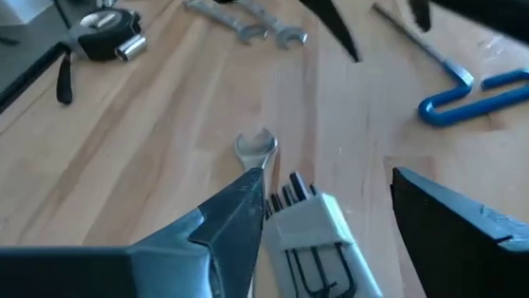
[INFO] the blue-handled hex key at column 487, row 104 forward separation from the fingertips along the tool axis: 4 inches.
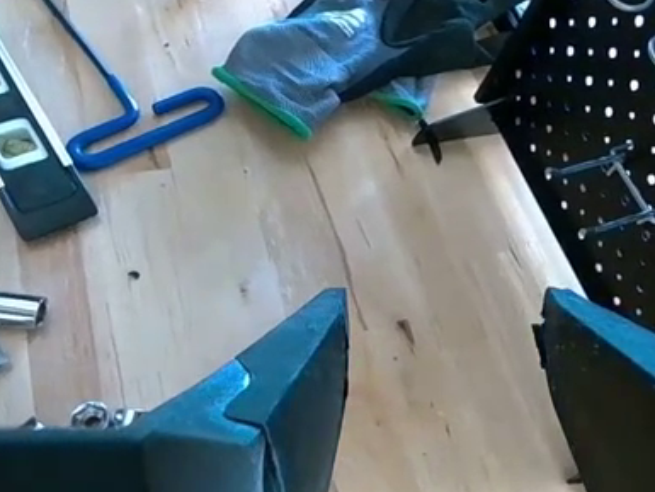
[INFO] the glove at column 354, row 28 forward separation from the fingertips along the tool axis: 14 inches.
